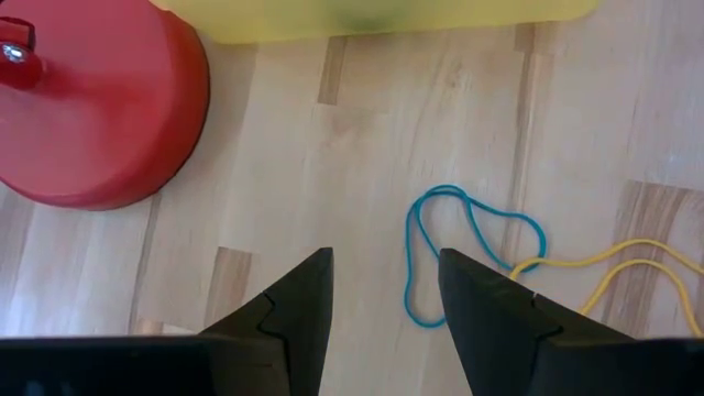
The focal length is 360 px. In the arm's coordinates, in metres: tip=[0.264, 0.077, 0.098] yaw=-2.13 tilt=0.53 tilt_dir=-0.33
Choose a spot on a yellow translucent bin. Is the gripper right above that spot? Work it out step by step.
Yellow translucent bin: at (238, 21)
Going straight down, the gripper lands at: (395, 262)
Offset right in the image ≈ -0.081 m
Offset up in the image ≈ 0.130 m
Image right, in the arm's axes = (cos(yaw), sin(yaw)) = (cos(-2.13), sin(-2.13)) = (-0.531, -0.848)
Image up, in the arm's axes = (-sin(yaw), cos(yaw)) = (0.848, -0.531)
Move = offset right · image right + offset up · image up = -0.081 · (-0.531, -0.848) + 0.130 · (0.848, -0.531) = (0.153, 0.000) m
Target = tip + move = (0.264, 0.077) + (0.153, 0.000) = (0.417, 0.077) m
Distance to move = √(0.153² + 0.000²) = 0.153 m
Lined up (within 0.02 m)? 0.153 ≥ 0.02, so no
